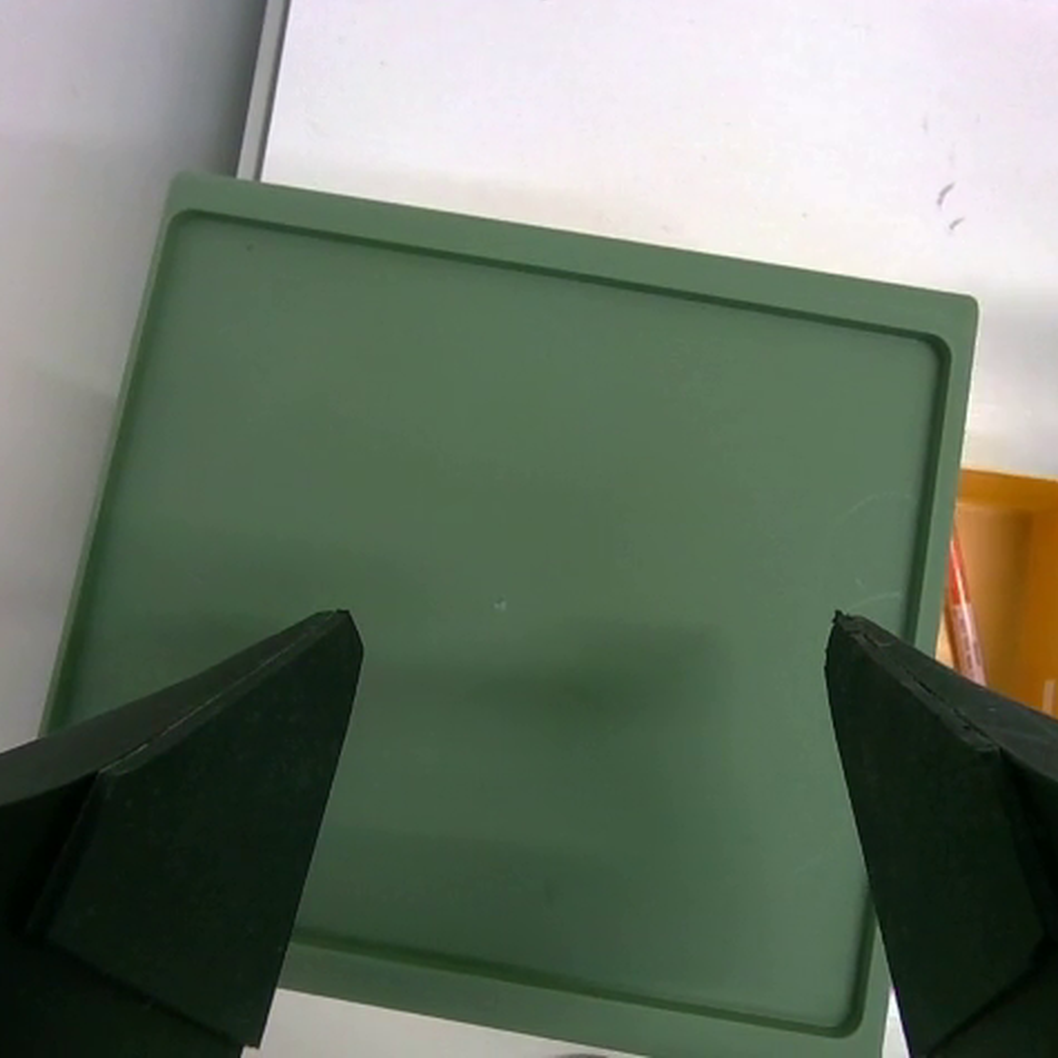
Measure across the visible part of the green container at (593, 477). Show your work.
Actual size ≈ 18.0 cm
Edges: (442, 1015), (568, 234)
Size in the image = √((568 − 442)² + (1015 − 234)²) = 791 px
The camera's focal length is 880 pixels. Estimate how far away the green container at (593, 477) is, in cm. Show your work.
Depth = focal length × actual size ÷ size in the image = 880 × 18.0 ÷ 791 = 20.0 cm
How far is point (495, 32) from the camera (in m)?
0.455
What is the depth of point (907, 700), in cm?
10.8
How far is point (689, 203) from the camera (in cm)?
44.4
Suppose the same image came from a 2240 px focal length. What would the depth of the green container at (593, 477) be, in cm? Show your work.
Depth = focal length × actual size ÷ size in the image = 2240 × 18.0 ÷ 791 = 51.0 cm
